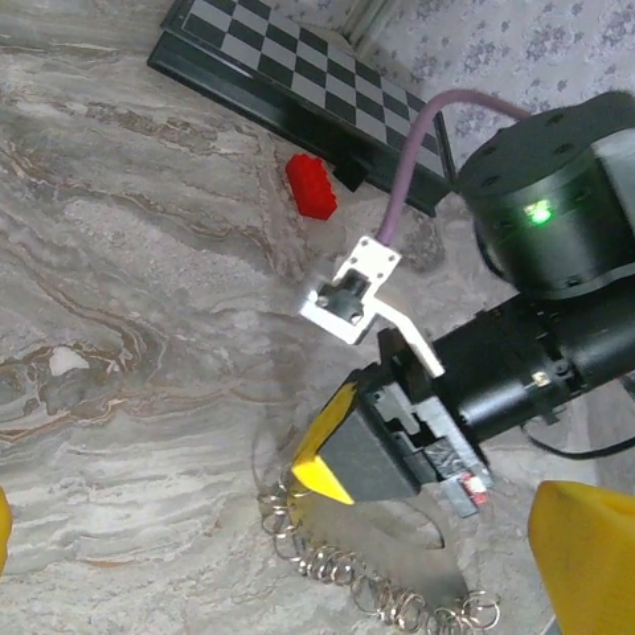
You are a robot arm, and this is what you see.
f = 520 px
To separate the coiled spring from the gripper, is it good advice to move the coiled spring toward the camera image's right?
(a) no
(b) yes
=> (b)
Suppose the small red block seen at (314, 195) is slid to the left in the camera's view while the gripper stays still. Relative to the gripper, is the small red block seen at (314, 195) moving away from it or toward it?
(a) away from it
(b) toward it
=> (b)
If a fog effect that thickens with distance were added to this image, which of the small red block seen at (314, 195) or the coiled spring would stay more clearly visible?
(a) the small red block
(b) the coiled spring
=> (b)
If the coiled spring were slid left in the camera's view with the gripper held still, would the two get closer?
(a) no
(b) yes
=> (b)
